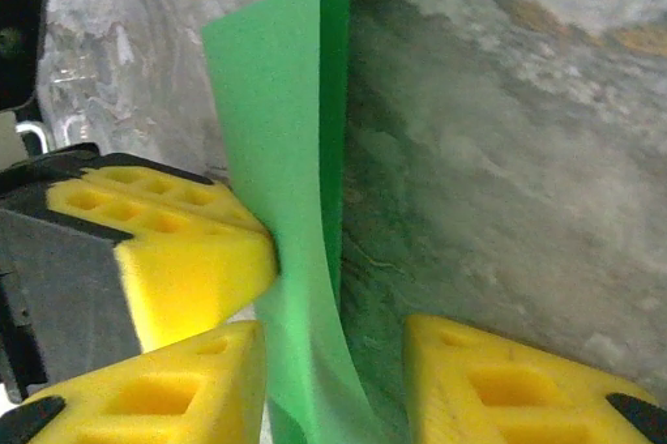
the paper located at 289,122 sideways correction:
1cm to the left
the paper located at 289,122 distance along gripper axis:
4cm
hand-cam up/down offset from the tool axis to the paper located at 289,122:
3cm up
